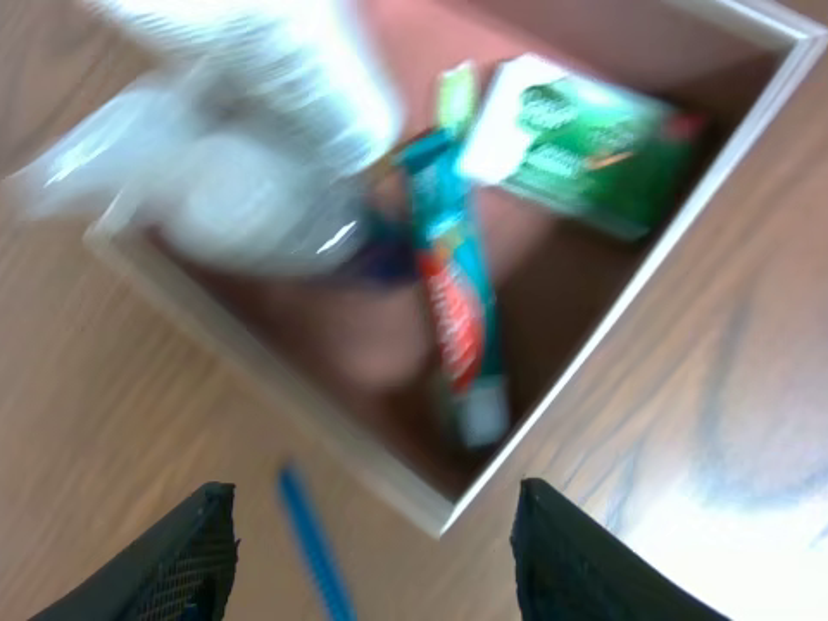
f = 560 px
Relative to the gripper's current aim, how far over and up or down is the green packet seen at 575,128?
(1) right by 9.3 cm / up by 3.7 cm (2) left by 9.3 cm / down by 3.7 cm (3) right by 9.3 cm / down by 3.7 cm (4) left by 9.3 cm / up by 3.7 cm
1
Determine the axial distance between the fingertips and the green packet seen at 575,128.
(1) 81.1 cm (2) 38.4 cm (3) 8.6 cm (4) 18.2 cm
4
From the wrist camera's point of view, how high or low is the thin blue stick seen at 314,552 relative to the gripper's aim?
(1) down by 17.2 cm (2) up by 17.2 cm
1
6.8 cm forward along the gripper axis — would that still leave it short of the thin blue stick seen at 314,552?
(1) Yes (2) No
1
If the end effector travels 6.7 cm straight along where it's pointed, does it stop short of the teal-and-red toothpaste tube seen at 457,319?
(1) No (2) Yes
2
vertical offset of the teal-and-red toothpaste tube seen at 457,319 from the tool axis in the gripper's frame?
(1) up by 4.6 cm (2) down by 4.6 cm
2
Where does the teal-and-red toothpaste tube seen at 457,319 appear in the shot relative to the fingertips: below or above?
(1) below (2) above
2
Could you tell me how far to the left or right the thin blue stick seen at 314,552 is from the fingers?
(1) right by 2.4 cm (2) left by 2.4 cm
2
